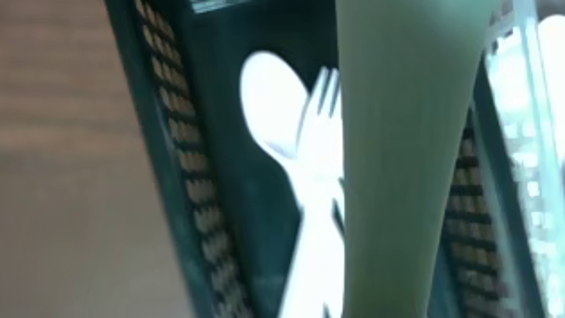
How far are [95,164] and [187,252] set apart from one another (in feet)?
0.355

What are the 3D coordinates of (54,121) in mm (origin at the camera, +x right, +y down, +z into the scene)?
(-109, -18, 301)

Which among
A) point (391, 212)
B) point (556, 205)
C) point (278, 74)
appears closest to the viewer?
point (391, 212)

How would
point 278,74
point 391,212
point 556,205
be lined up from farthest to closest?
point 278,74, point 556,205, point 391,212

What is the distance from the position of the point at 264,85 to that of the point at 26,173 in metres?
0.123

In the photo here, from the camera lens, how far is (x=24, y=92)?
11.87 inches

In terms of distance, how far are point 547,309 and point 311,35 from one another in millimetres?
172

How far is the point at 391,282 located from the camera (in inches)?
3.36

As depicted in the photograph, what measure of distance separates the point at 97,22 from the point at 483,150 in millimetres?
197

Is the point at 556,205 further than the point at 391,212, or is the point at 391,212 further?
the point at 556,205

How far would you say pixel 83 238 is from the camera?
30.0cm

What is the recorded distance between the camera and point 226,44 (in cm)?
29.8

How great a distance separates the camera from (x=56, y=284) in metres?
0.299

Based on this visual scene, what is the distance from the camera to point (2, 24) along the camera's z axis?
0.302 m

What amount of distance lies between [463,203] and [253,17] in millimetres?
138

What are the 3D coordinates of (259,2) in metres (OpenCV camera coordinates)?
(-0.010, -0.077, 0.299)

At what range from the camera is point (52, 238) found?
299 millimetres

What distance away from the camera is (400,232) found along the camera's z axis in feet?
0.274

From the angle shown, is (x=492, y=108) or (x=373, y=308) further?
(x=492, y=108)

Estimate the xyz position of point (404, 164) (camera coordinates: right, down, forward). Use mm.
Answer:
(17, 1, 82)

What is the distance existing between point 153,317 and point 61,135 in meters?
0.100

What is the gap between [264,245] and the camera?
0.964 feet

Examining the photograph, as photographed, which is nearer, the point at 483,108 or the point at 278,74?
the point at 483,108
